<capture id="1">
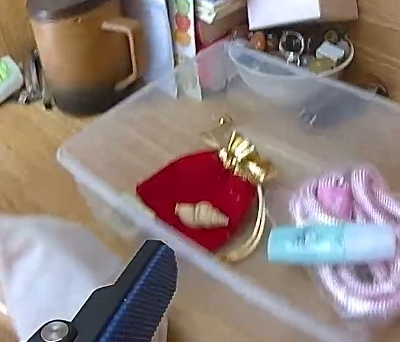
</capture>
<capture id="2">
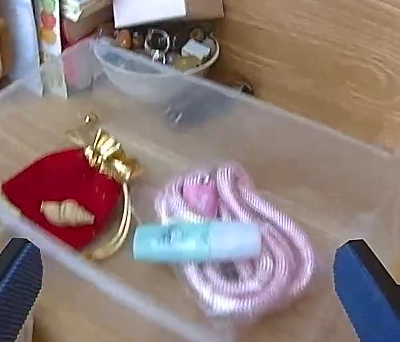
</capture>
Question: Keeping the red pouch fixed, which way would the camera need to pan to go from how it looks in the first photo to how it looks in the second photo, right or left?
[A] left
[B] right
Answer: B

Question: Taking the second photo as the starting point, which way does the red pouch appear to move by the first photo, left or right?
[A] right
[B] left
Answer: A

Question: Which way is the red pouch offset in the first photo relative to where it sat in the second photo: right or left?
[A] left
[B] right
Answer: B

